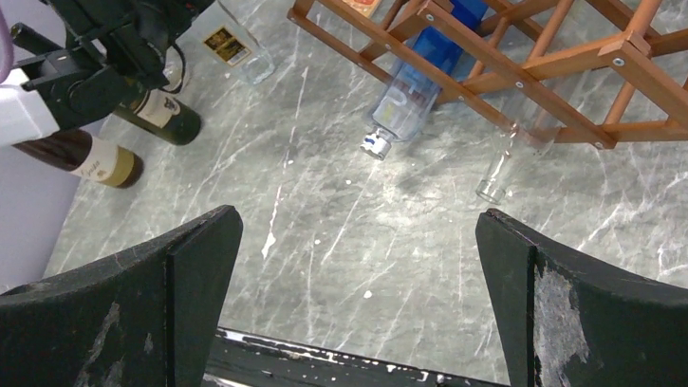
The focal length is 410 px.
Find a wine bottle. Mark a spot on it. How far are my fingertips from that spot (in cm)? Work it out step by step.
Where the fingertips would meet: at (357, 218), depth: about 14.9 cm
Wine bottle: at (71, 150), depth: about 66.1 cm
Ahead = object depth - fingertip depth = 66.1 - 14.9 = 51.2 cm
Right of the fingertips: about -48.4 cm
Down from the fingertips: about -4.5 cm
Total distance = sqrt(ahead^2 + right^2 + down^2) = sqrt(51.2^2 + (-48.4)^2 + (-4.5)^2) = 70.6 cm
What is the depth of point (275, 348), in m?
0.542
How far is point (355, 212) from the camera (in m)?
0.571
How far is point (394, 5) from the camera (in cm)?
56.5
